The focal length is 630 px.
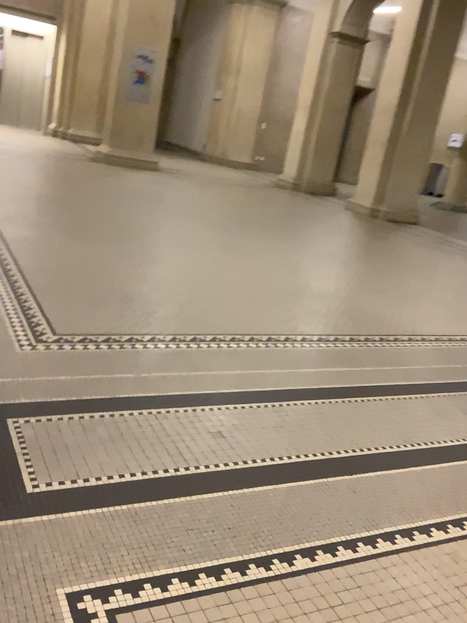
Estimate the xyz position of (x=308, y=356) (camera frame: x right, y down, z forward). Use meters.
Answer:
(0.42, 0.25, 3.57)

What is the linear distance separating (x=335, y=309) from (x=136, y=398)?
2.19 m

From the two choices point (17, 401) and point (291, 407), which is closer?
point (17, 401)

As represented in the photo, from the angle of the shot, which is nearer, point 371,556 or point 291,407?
point 371,556

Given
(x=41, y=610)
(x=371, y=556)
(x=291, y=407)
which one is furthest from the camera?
(x=291, y=407)

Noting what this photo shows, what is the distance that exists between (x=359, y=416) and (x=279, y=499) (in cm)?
90

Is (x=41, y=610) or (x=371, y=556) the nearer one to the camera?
(x=41, y=610)

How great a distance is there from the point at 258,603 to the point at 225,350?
1.80 meters

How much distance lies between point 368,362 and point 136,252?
2.16 meters

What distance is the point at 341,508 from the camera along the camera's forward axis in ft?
7.27

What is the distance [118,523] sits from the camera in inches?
75.2

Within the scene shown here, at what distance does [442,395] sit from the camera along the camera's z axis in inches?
134

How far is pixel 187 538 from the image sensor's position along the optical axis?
6.28ft

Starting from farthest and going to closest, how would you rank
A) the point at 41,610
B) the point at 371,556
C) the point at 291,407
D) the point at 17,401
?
the point at 291,407
the point at 17,401
the point at 371,556
the point at 41,610

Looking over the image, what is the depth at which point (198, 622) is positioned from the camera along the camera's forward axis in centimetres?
162

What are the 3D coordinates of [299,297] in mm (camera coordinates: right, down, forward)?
(491, -104, 4675)

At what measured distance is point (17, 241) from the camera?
4678 mm

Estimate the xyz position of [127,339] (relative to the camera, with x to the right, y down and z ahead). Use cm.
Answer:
(-55, 14, 333)

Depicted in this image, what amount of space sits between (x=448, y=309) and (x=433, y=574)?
3273 millimetres

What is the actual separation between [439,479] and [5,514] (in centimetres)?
161

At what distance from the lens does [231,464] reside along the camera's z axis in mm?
2364

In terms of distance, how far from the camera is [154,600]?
1.66 meters

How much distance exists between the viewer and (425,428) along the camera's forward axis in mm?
2957
